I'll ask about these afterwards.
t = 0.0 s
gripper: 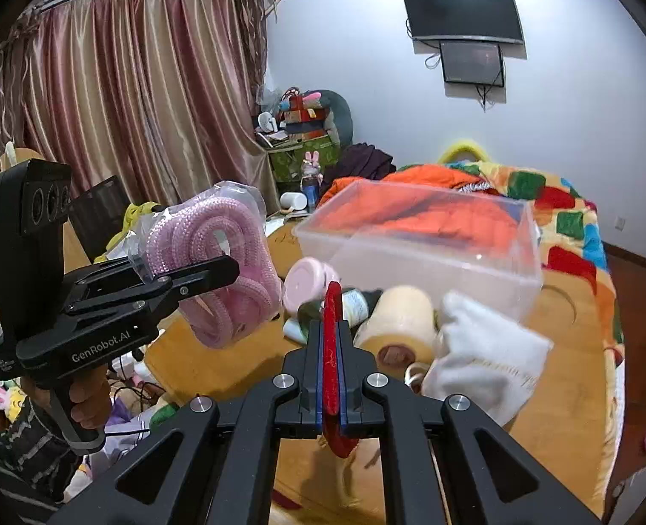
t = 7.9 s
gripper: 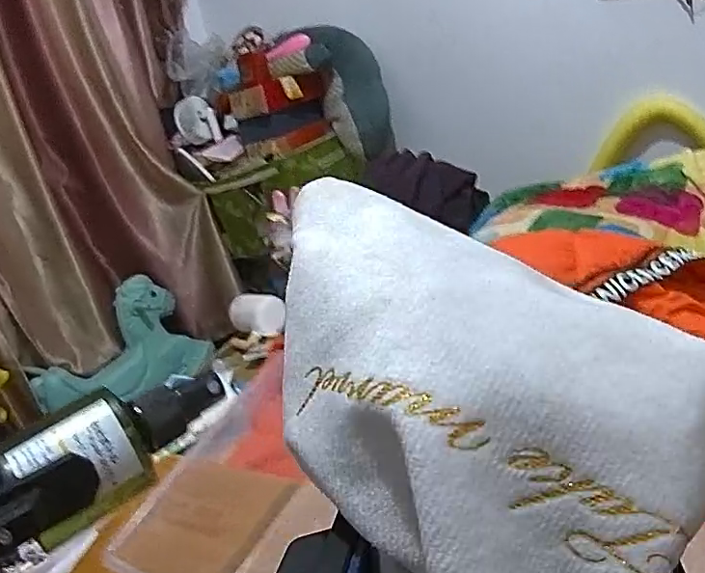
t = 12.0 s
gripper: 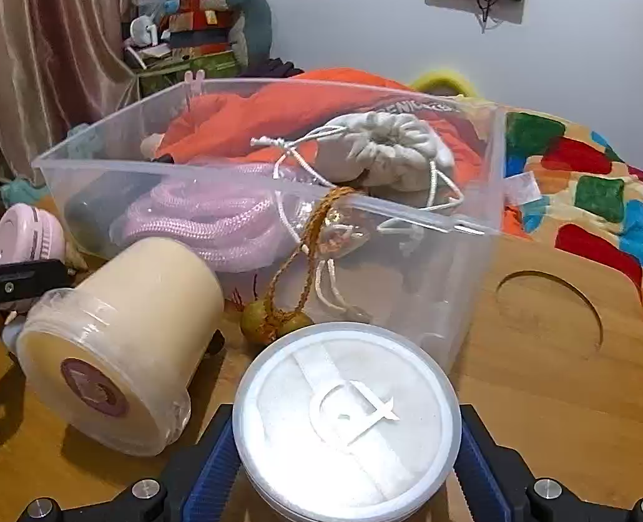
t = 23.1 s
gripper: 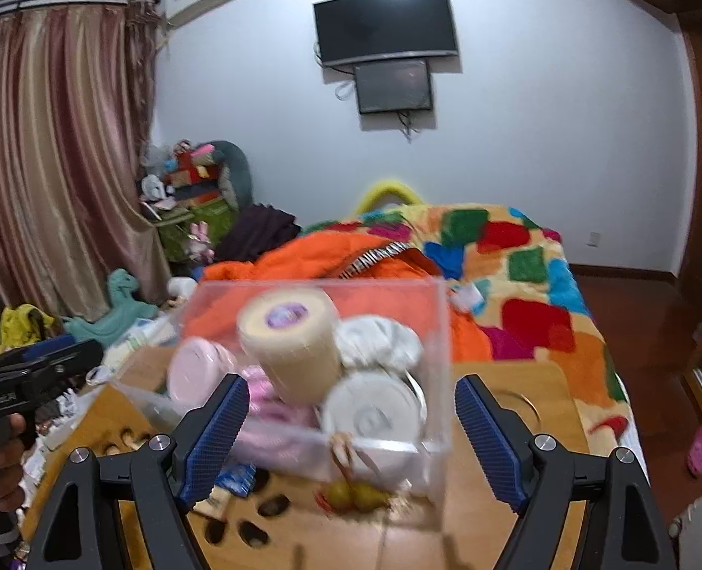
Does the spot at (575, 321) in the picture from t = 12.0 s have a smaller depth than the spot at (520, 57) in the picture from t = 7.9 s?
yes
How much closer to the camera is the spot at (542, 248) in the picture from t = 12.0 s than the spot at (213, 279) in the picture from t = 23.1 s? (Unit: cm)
28.1 cm
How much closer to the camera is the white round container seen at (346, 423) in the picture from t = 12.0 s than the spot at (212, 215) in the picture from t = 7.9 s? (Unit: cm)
189.9 cm
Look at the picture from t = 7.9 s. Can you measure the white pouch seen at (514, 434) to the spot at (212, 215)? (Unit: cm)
200.4 cm
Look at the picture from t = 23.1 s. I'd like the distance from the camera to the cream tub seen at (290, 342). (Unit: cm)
17.6 cm
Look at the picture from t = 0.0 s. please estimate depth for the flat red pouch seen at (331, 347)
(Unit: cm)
9.7 cm
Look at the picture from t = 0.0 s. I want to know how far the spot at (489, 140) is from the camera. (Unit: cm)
132.8 cm
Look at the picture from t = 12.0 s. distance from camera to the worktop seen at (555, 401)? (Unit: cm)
14.2 cm
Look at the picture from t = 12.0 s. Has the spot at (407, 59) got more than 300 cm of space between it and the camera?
no
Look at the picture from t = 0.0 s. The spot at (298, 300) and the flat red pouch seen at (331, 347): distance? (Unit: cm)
15.7 cm
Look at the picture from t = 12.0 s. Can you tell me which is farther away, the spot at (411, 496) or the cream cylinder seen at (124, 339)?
the cream cylinder seen at (124, 339)
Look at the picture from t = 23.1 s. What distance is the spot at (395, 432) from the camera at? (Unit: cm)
17.5 cm
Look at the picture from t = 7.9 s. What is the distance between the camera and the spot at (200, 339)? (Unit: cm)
207.3 cm
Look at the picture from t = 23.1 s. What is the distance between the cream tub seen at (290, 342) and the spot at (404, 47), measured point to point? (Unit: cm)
167.8 cm
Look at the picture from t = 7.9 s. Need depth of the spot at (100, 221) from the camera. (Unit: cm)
190.6 cm
